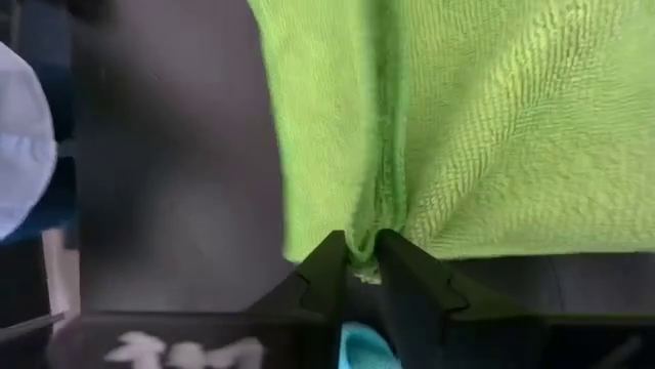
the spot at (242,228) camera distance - 20.0 centimetres
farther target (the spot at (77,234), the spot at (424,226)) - The spot at (77,234)
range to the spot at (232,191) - 20.2 centimetres
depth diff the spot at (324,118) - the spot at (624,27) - 5.2 centimetres
